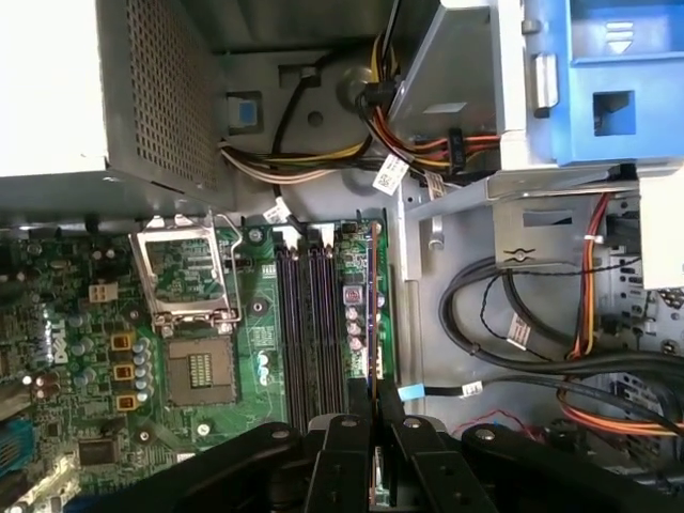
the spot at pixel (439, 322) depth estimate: 27.6cm.
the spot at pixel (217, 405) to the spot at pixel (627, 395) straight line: 26.1cm.
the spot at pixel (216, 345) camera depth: 25.4cm.
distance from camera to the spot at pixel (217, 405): 25.8cm.
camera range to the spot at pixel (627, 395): 27.0cm.
